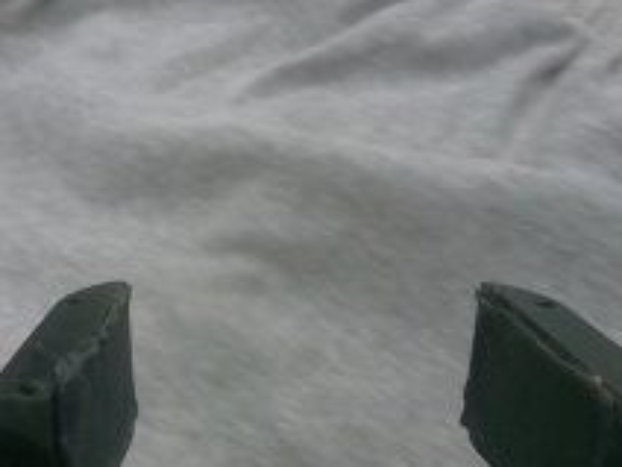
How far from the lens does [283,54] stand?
24.7 centimetres

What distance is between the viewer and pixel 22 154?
0.207 meters

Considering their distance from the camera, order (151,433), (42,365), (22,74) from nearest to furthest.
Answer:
(42,365) → (151,433) → (22,74)

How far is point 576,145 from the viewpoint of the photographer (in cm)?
22.4

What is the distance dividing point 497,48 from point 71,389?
228 millimetres

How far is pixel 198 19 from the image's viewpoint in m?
0.260

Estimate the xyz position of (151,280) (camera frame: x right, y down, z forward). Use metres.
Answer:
(-0.045, 0.013, 0.177)

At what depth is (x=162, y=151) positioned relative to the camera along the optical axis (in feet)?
0.692

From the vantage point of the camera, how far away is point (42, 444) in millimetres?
64

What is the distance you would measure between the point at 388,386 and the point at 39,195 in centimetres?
12.2

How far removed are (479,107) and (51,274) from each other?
155 millimetres

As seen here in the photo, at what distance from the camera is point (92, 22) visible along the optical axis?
0.256m

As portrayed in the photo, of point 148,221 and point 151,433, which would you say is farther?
point 148,221

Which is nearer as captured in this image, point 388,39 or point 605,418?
point 605,418

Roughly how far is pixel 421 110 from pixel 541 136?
0.133 ft

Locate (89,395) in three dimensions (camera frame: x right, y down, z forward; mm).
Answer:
(-27, 19, 74)

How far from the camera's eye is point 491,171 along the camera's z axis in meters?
0.213

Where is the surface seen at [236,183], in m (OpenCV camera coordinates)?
(-0.024, -0.016, 0.203)

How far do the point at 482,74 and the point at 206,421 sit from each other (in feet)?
0.538

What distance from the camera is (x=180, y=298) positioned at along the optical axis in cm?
17.4

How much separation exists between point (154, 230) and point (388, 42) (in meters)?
0.124

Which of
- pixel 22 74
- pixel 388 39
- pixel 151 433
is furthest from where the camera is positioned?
pixel 388 39

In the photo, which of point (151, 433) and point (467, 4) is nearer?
point (151, 433)
